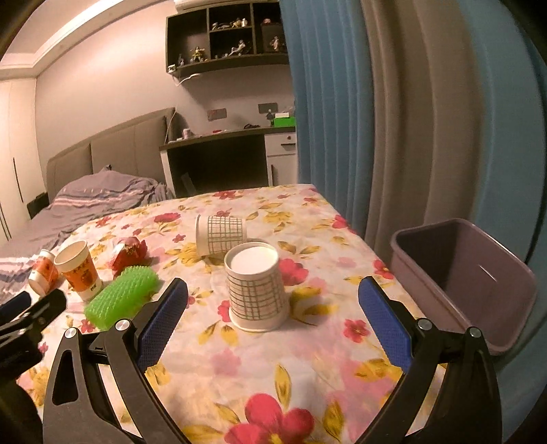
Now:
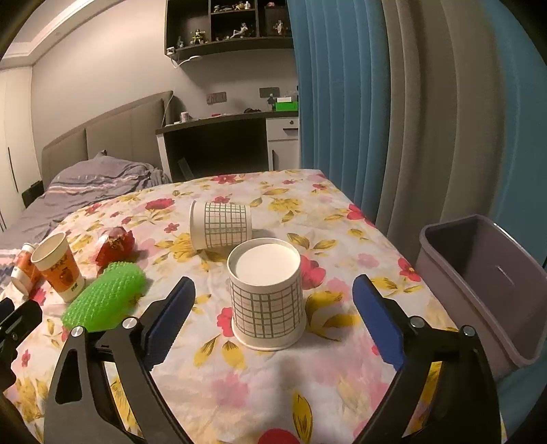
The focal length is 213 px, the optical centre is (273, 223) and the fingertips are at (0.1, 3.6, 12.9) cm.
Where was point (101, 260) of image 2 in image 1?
[118, 265]
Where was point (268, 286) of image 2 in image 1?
[253, 275]
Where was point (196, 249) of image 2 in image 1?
[200, 255]
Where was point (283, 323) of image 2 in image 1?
[267, 307]
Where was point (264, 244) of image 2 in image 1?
[253, 246]
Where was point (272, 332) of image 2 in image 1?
[259, 314]
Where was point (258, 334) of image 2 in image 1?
[249, 316]
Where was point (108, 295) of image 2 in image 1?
[127, 291]
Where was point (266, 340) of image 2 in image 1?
[255, 321]
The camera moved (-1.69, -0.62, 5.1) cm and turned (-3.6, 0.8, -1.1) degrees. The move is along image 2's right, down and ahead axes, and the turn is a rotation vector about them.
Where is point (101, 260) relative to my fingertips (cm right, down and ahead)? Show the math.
Same point in image 1: (118, 265)
Lens distortion: too large to triangulate
Depth ≈ 22.6 cm
Right of the camera ≈ -24.5 cm
Down from the camera ≈ 5.3 cm
From the fingertips = (right, down, depth) − fingertips = (-24.5, 5.3, 22.6) − (0.1, 3.6, 12.9) = (-24.6, 1.7, 9.7) cm
Between the fingers? no
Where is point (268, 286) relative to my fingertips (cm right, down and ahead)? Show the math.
Same point in image 1: (253, 275)
Lens distortion: small
Without the rotation = (253, 275) rotated by (3.6, -0.8, 1.1) degrees = (249, 261)
Parallax in y = 261 − 286 = -25 px
Pixels from centre = 261 − 223 = 38 px
Depth = (focal length × move down − pixels from centre × move ahead) / parallax = (213 × (-0.62) − 38 × 5.1) / (-25) = (-132.06 − 193.8) / (-25) = -325.86 / (-25) = 13.0 cm
Right of the camera ≈ -0.3 cm
Down from the camera ≈ 4.0 cm
From the fingertips = (right, down, depth) − fingertips = (-0.3, 4.0, 13.0) − (0.1, 3.6, 12.9) = (-0.4, 0.4, 0.1) cm
Between the fingers? yes
